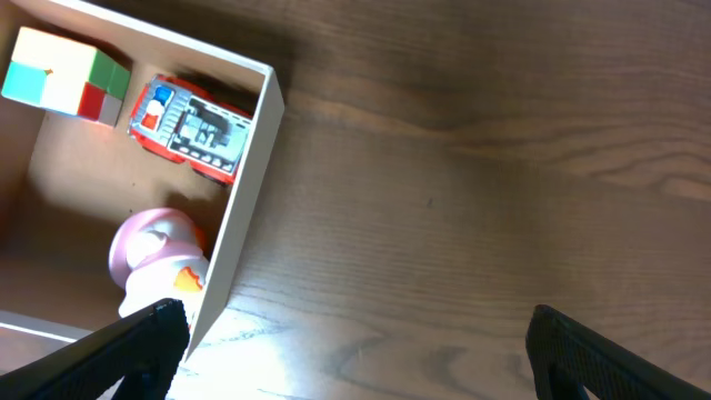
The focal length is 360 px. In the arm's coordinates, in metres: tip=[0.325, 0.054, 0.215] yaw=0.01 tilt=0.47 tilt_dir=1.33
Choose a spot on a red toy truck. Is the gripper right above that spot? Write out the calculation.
Red toy truck: at (189, 129)
Where the gripper would land: (321, 245)
Error right in the image ≈ -0.088 m
Error up in the image ≈ 0.083 m
Image right, in the arm's axes = (cos(yaw), sin(yaw)) = (cos(0.01), sin(0.01)) = (1.000, 0.010)
Image up, in the arm's axes = (-sin(yaw), cos(yaw)) = (-0.010, 1.000)
Move = error right · image right + error up · image up = -0.088 · (1.000, 0.010) + 0.083 · (-0.010, 1.000) = (-0.089, 0.082) m
Target = tip + move = (0.325, 0.054) + (-0.089, 0.082) = (0.236, 0.136) m
Distance to move = √((-0.089)² + 0.082²) = 0.121 m
Lined up (within 0.02 m)? 0.121 ≥ 0.02, so no
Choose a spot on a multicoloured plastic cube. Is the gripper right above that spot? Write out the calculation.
Multicoloured plastic cube: at (64, 78)
Where the gripper would land: (321, 245)
Error right in the image ≈ -0.177 m
Error up in the image ≈ 0.121 m
Image right, in the arm's axes = (cos(yaw), sin(yaw)) = (cos(0.01), sin(0.01)) = (1.000, 0.010)
Image up, in the arm's axes = (-sin(yaw), cos(yaw)) = (-0.010, 1.000)
Move = error right · image right + error up · image up = -0.177 · (1.000, 0.010) + 0.121 · (-0.010, 1.000) = (-0.178, 0.119) m
Target = tip + move = (0.325, 0.054) + (-0.178, 0.119) = (0.147, 0.173) m
Distance to move = √((-0.178)² + 0.119²) = 0.214 m
Lined up (within 0.02 m)? 0.214 ≥ 0.02, so no
